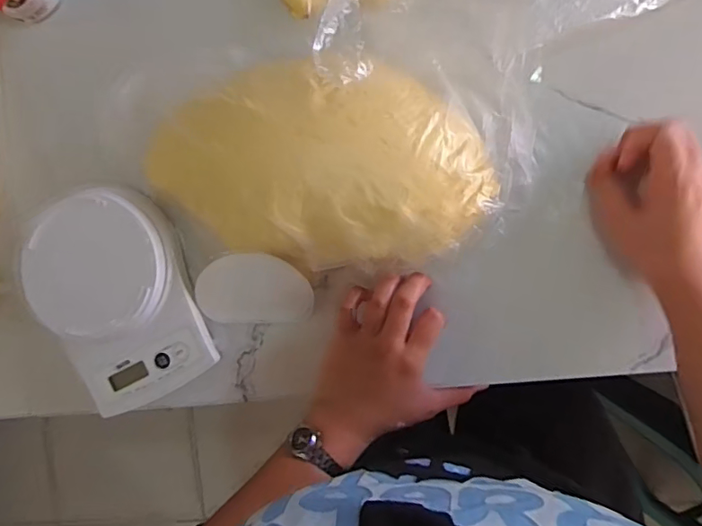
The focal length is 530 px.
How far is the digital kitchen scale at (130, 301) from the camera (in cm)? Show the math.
Opposite edges: (67, 196), (167, 396)
True size ≈ 19.9 cm
Size in pixels = √((167 − 67)² + (396 − 196)²) = 224 px
Distance = focal length × true size / size in pixels = 530 × 19.9 / 224 = 47.1 cm
